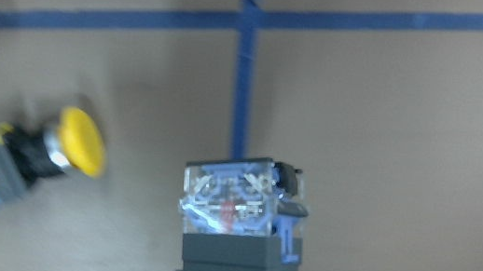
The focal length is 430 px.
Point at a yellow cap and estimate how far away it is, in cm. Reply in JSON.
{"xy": [79, 135], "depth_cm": 24.5}
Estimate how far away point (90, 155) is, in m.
0.251
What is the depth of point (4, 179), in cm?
24.3
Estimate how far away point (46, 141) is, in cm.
24.3
